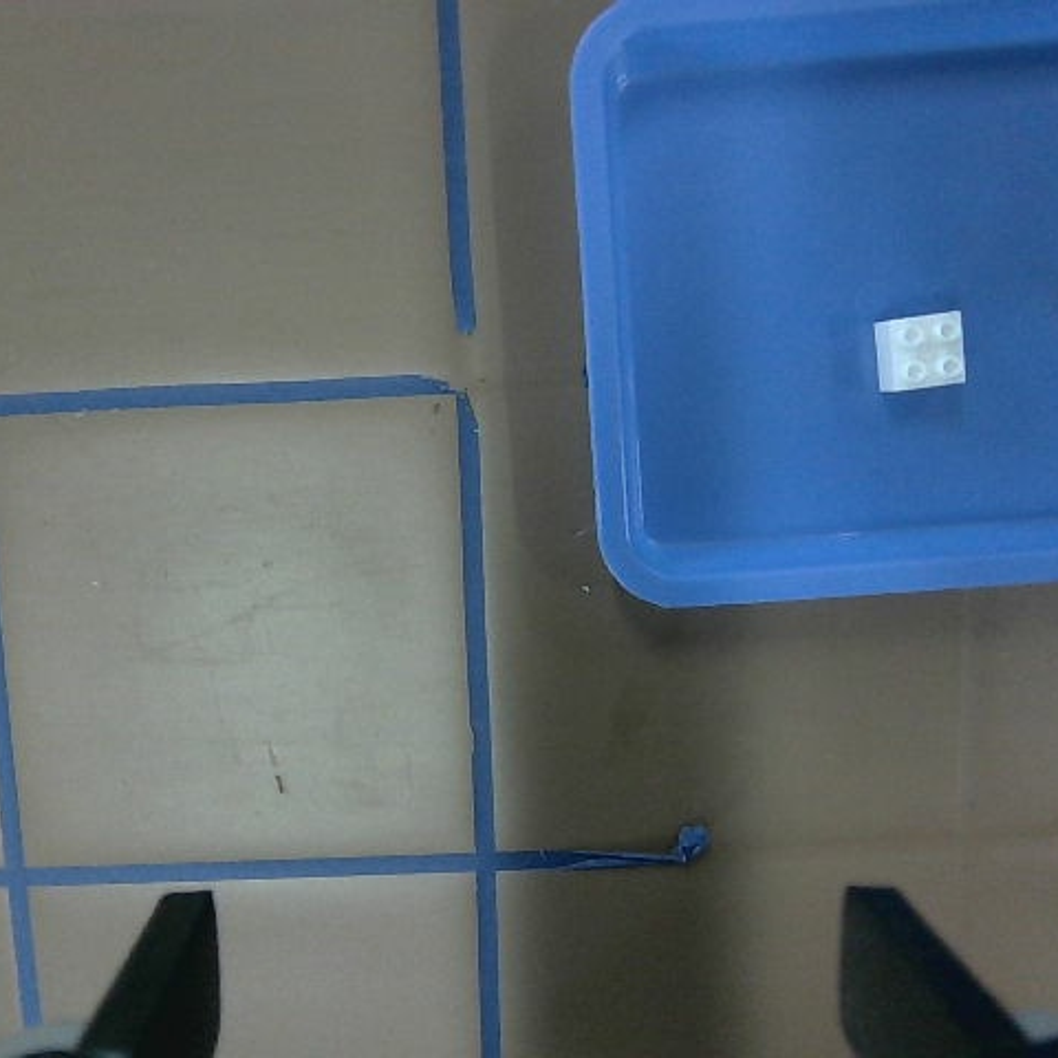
Along the image's vertical axis, the white block seen at [918, 347] is displaced from the blue tray seen at [810, 170] in this direction: down.
Horizontal centring requires the blue tray seen at [810, 170] to move toward the left.
Answer: to be horizontally centred in the photo, the white block seen at [918, 347] moves left.
